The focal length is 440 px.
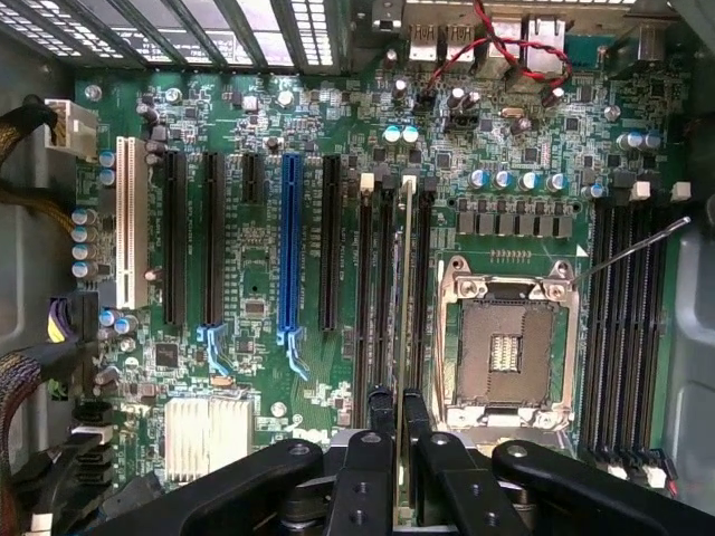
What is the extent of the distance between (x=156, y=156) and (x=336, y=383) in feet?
0.49

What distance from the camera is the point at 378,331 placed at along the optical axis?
23.5 cm

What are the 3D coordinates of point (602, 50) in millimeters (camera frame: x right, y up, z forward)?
(126, 114, 223)

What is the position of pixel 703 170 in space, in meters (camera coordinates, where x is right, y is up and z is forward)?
(0.176, 0.052, 0.221)

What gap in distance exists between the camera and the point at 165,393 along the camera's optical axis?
0.788 ft

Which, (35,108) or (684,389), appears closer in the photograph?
(35,108)

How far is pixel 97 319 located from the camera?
23.7 centimetres

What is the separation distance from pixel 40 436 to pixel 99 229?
0.11 m

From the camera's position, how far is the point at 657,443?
239 millimetres

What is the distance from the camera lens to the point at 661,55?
204mm

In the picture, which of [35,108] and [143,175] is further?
[143,175]

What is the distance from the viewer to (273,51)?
0.21 m

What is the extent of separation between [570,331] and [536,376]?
3.1 cm

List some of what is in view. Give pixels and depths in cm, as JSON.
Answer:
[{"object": "motherboard", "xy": [258, 280], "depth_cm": 23.6}]

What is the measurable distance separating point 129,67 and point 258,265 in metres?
0.12

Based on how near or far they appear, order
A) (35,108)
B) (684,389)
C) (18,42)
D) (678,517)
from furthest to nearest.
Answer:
(684,389) → (18,42) → (35,108) → (678,517)

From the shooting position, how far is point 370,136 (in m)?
0.23

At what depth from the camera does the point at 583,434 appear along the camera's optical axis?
9.30 inches
